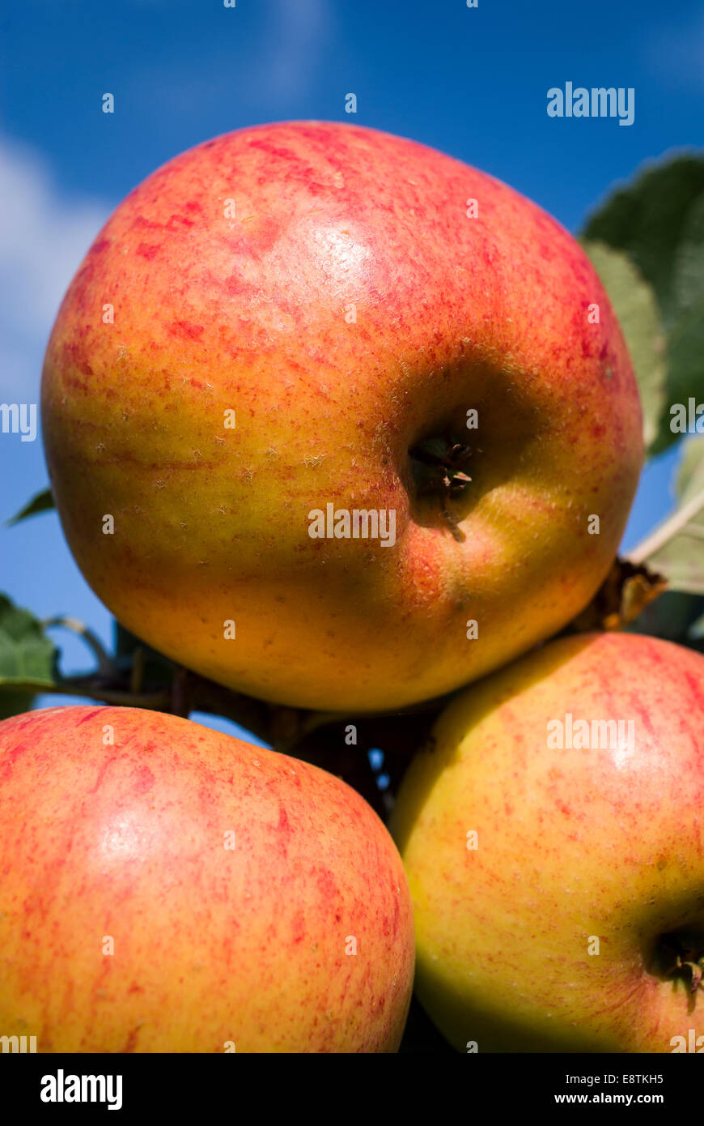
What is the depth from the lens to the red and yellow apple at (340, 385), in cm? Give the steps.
Opposite edges: (41, 419), (642, 419)
True span parallel to the image plane ≈ 7.1 cm
Span in pixels = 642 − 41 = 601 px
Focal length ≈ 2460 px
Depth = focal length × true span ÷ span in pixels = 2460 × 7.1 ÷ 601 = 29.1 cm
